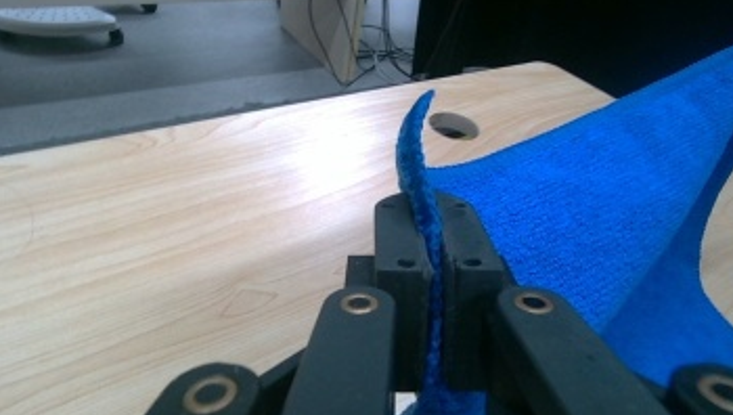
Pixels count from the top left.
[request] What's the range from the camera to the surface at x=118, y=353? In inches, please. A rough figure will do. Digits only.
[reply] 9
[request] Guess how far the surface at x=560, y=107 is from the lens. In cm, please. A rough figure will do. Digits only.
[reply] 50
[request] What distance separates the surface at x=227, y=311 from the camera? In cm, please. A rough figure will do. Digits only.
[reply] 24
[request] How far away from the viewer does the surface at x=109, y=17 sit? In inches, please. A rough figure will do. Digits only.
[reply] 63
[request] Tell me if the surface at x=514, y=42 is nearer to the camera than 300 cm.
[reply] Yes
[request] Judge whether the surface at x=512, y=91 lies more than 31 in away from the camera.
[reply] No
